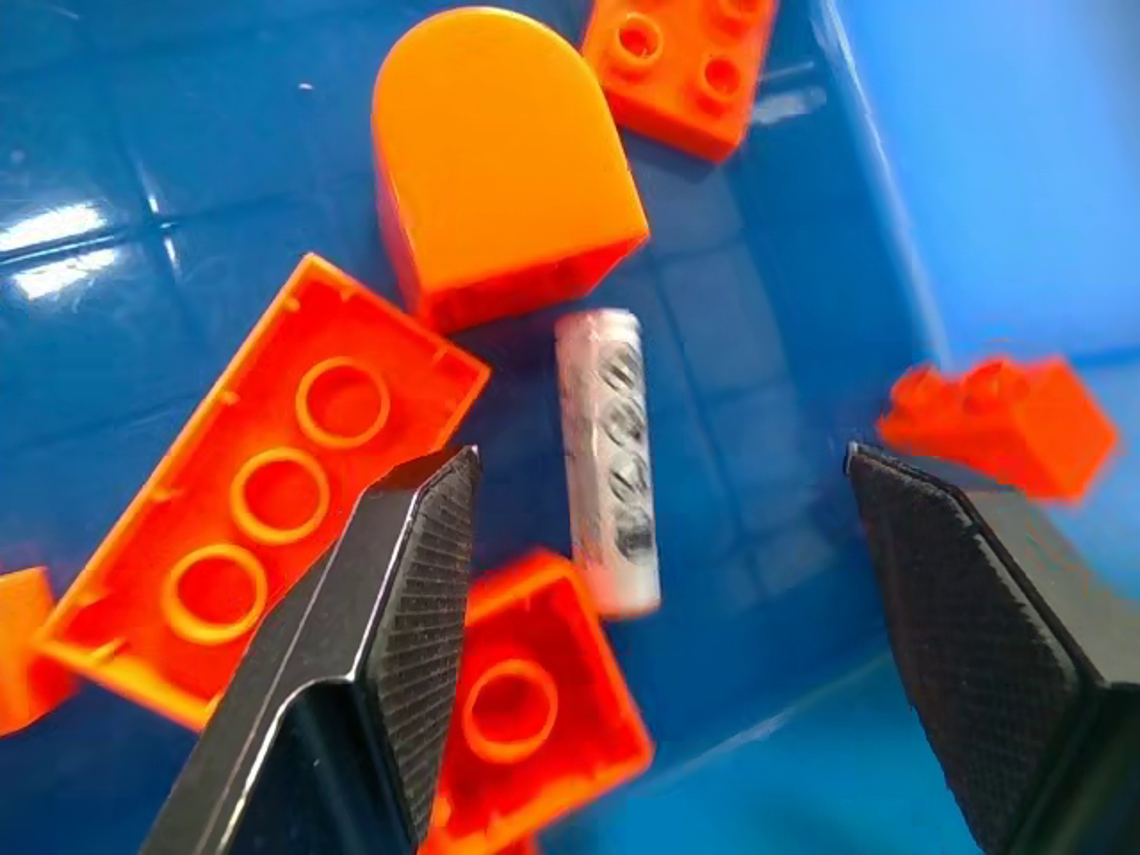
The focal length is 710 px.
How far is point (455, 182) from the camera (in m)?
0.093
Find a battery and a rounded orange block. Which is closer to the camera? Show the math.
Battery: at (595, 342), depth ≈ 11.5 cm
Rounded orange block: at (508, 195), depth ≈ 9.4 cm
Depths: 9.4 < 11.5
Answer: rounded orange block
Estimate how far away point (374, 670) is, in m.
0.060
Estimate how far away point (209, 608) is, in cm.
9.7
